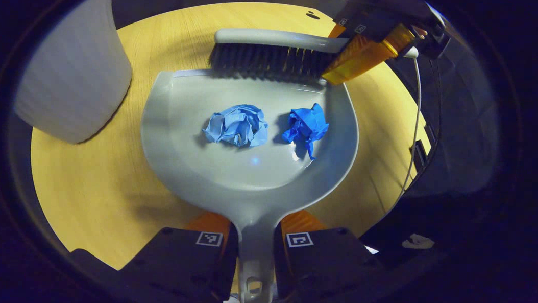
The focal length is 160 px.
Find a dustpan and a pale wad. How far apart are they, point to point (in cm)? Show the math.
Dustpan: at (249, 168), depth ≈ 15.0 cm
Pale wad: at (236, 125), depth ≈ 15.0 cm
Gap across the image ≈ 4.7 cm
Depth gap = 15.0 - 15.0 = 0.0 cm
Distance = sqrt(gap across the image^2 + depth gap^2) = sqrt(4.7^2 + 0.0^2) = 4.7 cm
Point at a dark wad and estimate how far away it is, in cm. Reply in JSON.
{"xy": [306, 124], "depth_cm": 14.9}
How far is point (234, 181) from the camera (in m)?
0.145
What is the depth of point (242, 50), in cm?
14.9
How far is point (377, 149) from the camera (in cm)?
20.3
